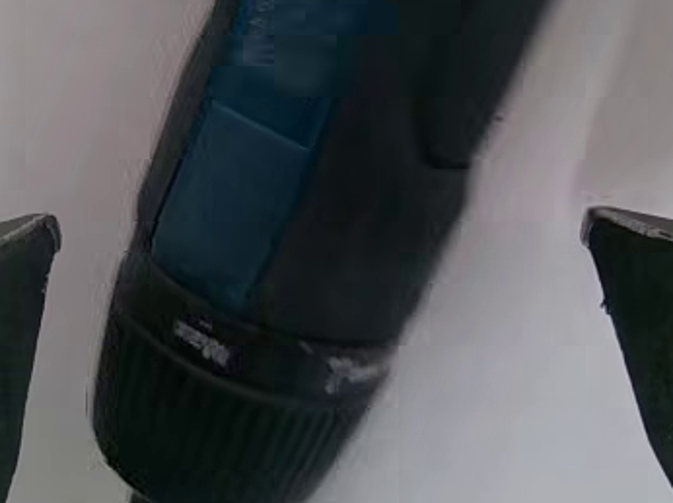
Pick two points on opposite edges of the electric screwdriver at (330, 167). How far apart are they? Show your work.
Physical size ~ 3.9 cm
Endpoints: (174, 99), (454, 222)
Size in pixels = sqrt((454 - 174)**2 + (222 - 99)**2) = 306 px
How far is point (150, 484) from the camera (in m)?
0.107
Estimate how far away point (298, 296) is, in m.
0.094
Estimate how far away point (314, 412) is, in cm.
10.0
